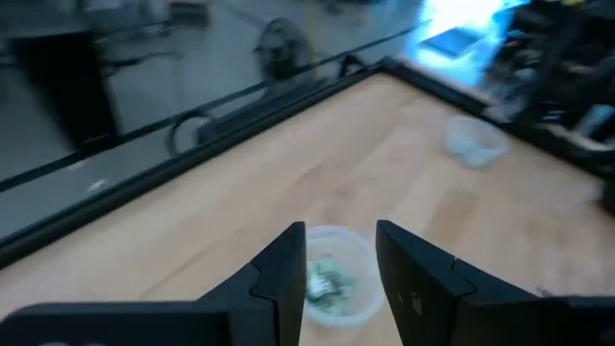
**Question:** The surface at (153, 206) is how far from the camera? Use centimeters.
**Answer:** That's 39.0 cm.

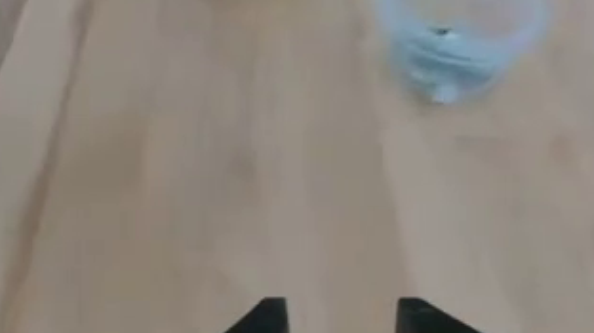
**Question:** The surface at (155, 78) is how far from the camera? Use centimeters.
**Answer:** That's 38.9 cm.

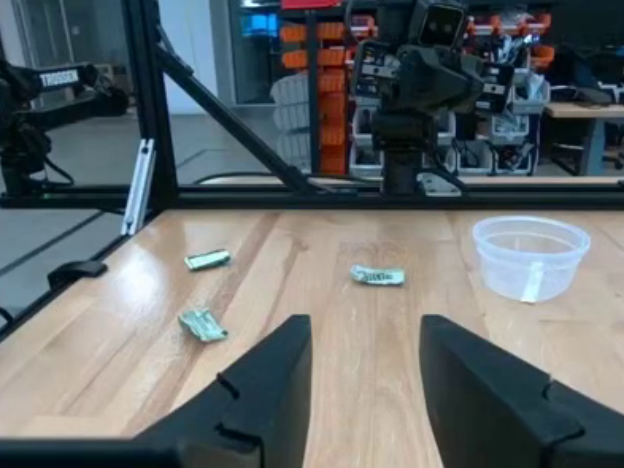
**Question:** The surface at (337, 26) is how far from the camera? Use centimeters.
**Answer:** That's 256.0 cm.

